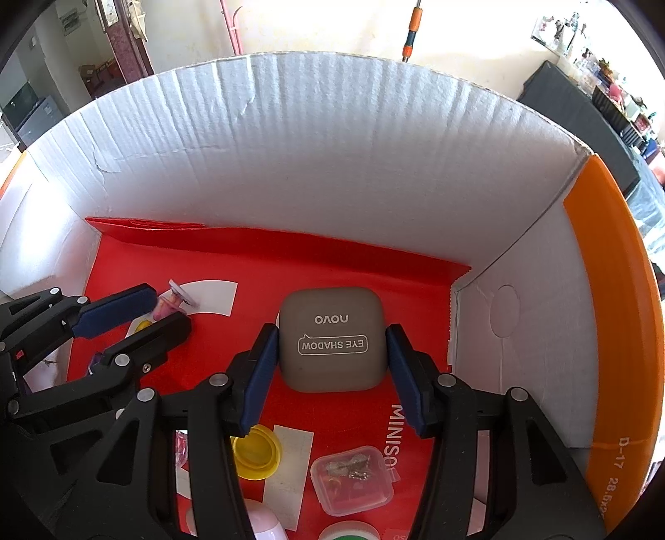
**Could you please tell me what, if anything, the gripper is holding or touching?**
A brownish-grey eye shadow case

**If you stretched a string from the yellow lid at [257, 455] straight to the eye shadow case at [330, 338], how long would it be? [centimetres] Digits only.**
7.3

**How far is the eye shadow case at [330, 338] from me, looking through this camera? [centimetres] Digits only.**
10.7

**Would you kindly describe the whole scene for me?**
The camera looks down into an open cardboard box with a white interior and an orange outer side. A red bag lies at the bottom with several small items around and on it, and a black gripper reaches in from below. Part of a room with a cluttered surface is visible beyond the box.

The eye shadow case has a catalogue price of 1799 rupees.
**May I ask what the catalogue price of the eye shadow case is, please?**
1799 rupees

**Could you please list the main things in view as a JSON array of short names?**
["robot gripper", "cardboard box", "red bag", "eye shadow case", "yellow round lid", "clear small plastic case", "green and white round item", "pink push pin-like item"]

